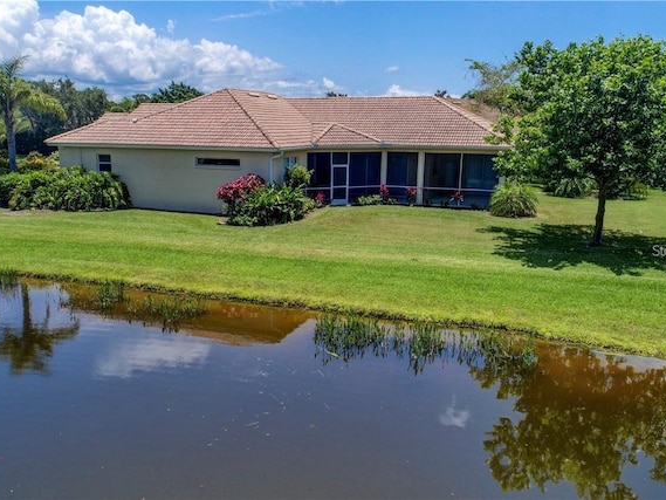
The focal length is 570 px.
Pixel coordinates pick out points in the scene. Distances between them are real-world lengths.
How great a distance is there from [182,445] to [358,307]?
5.77 metres

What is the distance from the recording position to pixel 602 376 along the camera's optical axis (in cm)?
935

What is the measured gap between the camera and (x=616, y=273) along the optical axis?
14.5 m

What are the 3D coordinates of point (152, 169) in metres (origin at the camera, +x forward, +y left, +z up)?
(24.07, 7.56, 3.39)

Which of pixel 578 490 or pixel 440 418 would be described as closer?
pixel 578 490

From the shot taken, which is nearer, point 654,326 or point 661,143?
point 654,326

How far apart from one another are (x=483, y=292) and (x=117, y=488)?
8.95 m

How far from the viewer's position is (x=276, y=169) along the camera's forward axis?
22.7 metres

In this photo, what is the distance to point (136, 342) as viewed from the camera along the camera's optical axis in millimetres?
10541

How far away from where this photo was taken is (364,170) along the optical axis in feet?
87.0

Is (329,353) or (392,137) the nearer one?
(329,353)

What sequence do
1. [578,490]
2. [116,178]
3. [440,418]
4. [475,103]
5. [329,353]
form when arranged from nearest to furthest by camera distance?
[578,490]
[440,418]
[329,353]
[116,178]
[475,103]

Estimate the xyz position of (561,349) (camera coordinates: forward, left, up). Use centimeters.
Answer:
(1037, -418, -182)

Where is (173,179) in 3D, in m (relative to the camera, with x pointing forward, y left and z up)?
(23.81, 6.61, 2.92)

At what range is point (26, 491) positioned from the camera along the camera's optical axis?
6168 millimetres

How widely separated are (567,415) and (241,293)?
297 inches

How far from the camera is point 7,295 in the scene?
1337 centimetres

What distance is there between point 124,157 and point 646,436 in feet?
73.1

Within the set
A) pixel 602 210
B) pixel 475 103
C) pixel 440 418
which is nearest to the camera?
pixel 440 418

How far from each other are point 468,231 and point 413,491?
48.9 ft

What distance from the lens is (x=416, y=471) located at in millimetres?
6621

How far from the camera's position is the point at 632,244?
60.5 feet

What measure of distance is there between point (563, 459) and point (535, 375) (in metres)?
2.48
